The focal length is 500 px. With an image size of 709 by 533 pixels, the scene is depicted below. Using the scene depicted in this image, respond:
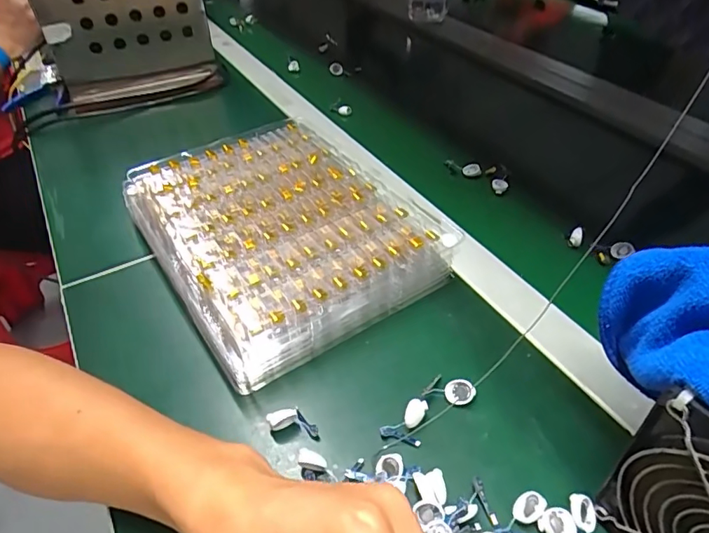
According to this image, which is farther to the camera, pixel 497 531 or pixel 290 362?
pixel 290 362

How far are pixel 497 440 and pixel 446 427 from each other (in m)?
0.033

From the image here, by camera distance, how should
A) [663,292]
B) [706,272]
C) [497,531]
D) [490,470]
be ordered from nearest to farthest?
[706,272]
[663,292]
[497,531]
[490,470]

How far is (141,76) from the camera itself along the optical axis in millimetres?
716

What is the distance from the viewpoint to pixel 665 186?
3.069 feet

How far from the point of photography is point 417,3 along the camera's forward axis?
91.5cm

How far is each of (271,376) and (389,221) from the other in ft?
0.517

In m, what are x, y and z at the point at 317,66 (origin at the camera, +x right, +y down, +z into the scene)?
(-0.060, -0.321, 0.814)

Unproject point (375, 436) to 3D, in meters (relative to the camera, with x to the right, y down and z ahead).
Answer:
(0.013, 0.109, 0.325)

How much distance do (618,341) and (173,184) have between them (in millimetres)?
389

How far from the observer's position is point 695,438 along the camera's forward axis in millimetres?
206

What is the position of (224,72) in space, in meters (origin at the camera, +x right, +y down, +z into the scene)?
(-0.188, -0.280, 0.730)

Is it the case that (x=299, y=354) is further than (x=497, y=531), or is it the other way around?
(x=299, y=354)

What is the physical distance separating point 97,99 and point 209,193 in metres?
0.349

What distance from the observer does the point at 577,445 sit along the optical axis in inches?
12.94

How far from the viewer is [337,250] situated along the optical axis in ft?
1.297

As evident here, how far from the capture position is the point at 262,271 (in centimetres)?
38.2

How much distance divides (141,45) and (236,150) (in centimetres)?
31.1

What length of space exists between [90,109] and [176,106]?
12.3 cm

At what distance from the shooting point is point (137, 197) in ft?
1.577

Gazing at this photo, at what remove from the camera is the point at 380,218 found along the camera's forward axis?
42.2 cm

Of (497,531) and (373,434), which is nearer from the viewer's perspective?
(497,531)

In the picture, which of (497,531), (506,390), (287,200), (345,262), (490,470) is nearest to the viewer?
(497,531)
